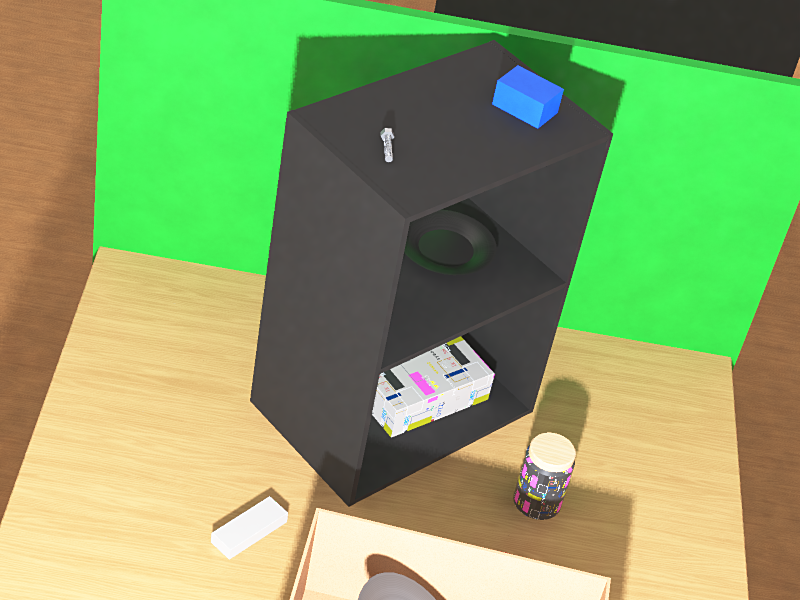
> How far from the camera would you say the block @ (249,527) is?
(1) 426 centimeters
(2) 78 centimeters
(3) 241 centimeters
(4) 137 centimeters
(3) 241 centimeters
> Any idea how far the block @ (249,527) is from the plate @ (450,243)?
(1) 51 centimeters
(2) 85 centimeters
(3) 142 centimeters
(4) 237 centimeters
(1) 51 centimeters
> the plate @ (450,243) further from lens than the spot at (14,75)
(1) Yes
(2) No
(2) No
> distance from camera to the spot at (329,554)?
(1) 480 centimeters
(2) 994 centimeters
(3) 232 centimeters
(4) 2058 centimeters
(3) 232 centimeters
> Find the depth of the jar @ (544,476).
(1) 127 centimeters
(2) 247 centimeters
(2) 247 centimeters
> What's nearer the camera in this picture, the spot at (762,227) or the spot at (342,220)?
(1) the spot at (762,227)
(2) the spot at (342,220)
(2) the spot at (342,220)
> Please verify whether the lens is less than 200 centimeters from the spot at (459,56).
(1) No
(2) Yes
(1) No
